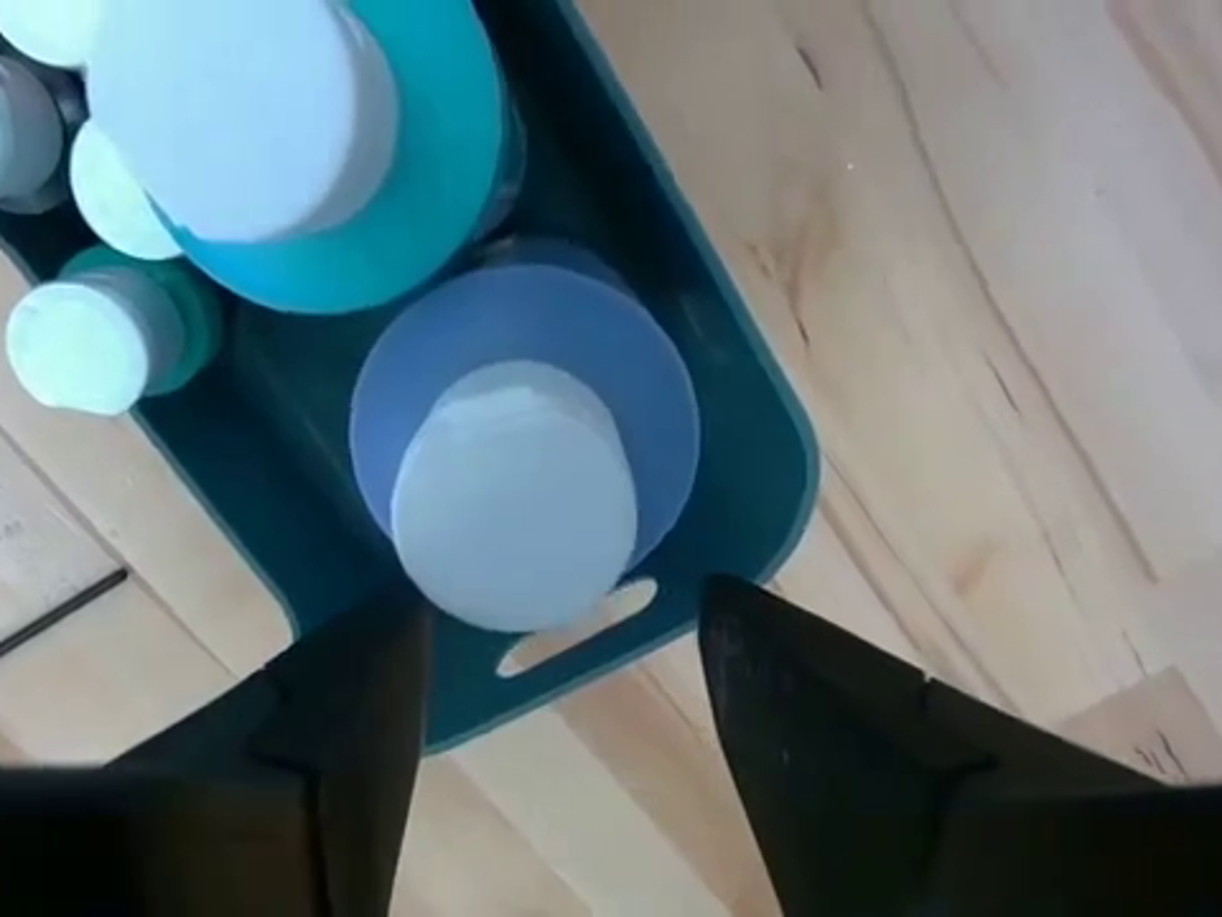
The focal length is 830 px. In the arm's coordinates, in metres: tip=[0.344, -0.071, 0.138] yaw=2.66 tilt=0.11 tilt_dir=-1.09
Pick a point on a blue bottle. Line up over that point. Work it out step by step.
Blue bottle: at (518, 485)
Spot straight below the gripper: (576, 380)
Offset right in the image ≈ -0.007 m
Offset up in the image ≈ 0.021 m (measured in the arm's xy plane; from this camera angle, the point appears below the landing spot)
Image right, in the arm's axes = (cos(yaw), sin(yaw)) = (cos(2.66), sin(2.66)) = (-0.886, 0.463)
Image up, in the arm's axes = (-sin(yaw), cos(yaw)) = (-0.463, -0.886)
Move = offset right * image right + offset up * image up = -0.007 * (-0.886, 0.463) + 0.021 * (-0.463, -0.886) = (-0.004, -0.022) m
Goal = tip + move = (0.344, -0.071) + (-0.004, -0.022) = (0.340, -0.093) m
Length of the move = sqrt((-0.004)^2 + (-0.022)^2) = 0.022 m
Lined up to begin with (within 0.02 m)? 0.022 >= 0.02, so no
